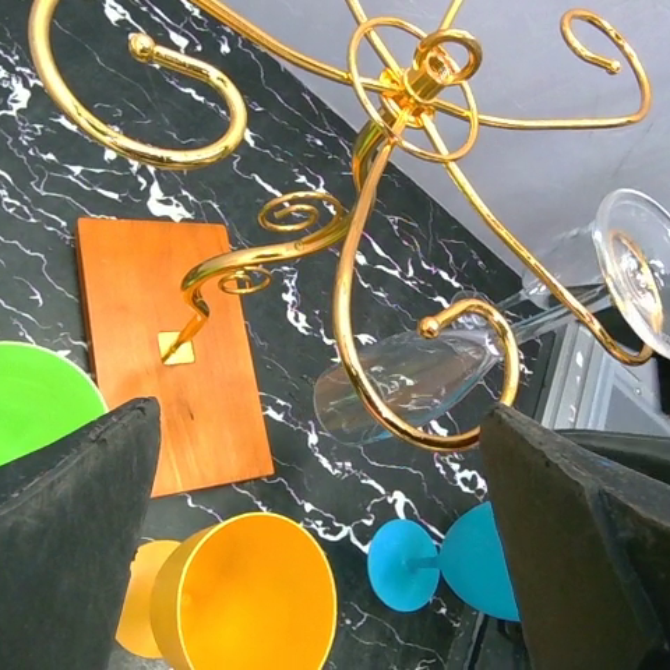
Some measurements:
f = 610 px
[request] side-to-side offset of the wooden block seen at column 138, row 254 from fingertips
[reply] Left: 14.2 cm
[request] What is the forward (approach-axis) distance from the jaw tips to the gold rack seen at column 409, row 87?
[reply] 11.7 cm
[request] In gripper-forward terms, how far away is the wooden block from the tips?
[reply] 26.5 cm
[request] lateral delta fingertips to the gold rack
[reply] Right: 3.1 cm
